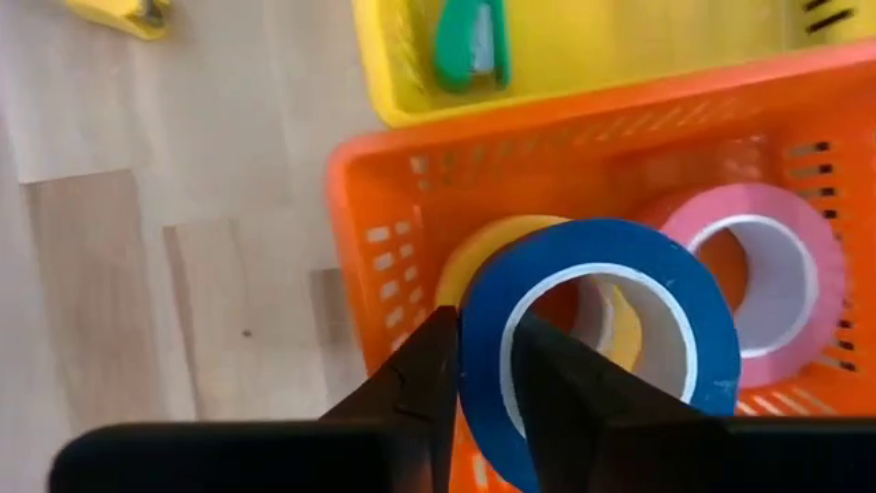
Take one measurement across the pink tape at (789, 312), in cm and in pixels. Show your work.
Actual size ≈ 5.9 cm
Edges: (722, 186), (814, 359)
Apparent size = √((814 − 722)² + (359 − 186)²) = 196 px
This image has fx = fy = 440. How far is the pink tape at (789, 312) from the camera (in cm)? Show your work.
Depth = focal length × actual size ÷ apparent size = 440 × 5.9 ÷ 196 = 13.2 cm
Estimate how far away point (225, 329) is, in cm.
15.4
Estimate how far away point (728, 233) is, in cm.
14.4
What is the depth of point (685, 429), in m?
0.04
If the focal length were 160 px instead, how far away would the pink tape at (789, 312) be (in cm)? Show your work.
Depth = focal length × actual size ÷ apparent size = 160 × 5.9 ÷ 196 = 4.8 cm
